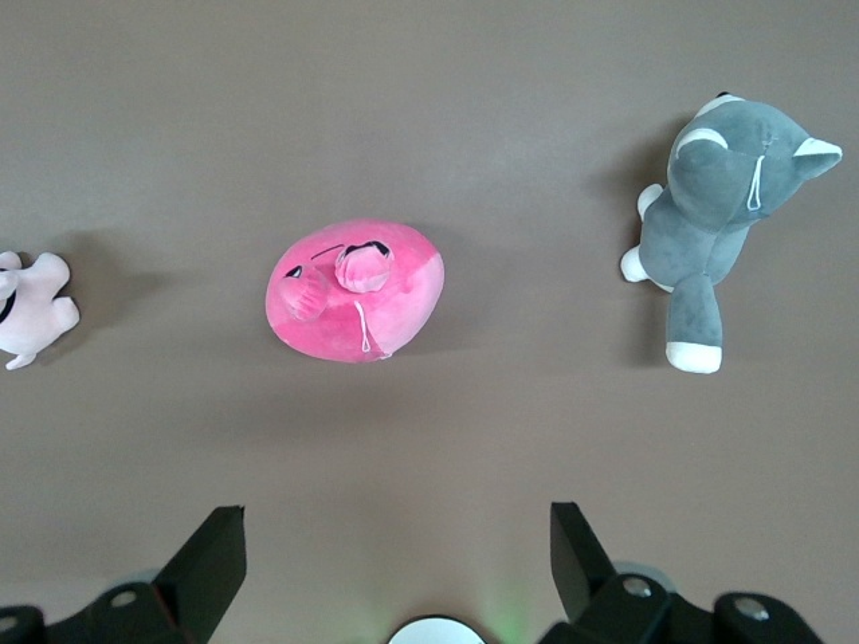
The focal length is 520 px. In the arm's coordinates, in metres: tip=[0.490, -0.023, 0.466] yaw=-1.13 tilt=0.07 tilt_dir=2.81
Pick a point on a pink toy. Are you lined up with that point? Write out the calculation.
Pink toy: at (353, 291)
Spot straight below the gripper: (438, 309)
Gap right in the picture ≈ -0.072 m
Gap up in the picture ≈ 0.037 m
Picture right, in the arm's axes = (cos(yaw), sin(yaw)) = (cos(-1.13), sin(-1.13)) = (0.427, -0.904)
Picture up, in the arm's axes = (-sin(yaw), cos(yaw)) = (0.904, 0.427)
Move = gap right * picture right + gap up * picture up = -0.072 * (0.427, -0.904) + 0.037 * (0.904, 0.427) = (0.003, 0.081) m
Target = tip + move = (0.490, -0.023) + (0.003, 0.081) = (0.493, 0.058) m
Length of the move = sqrt(0.003^2 + 0.081^2) = 0.081 m
Lined up (within 0.02 m)? 0.081 >= 0.02, so no
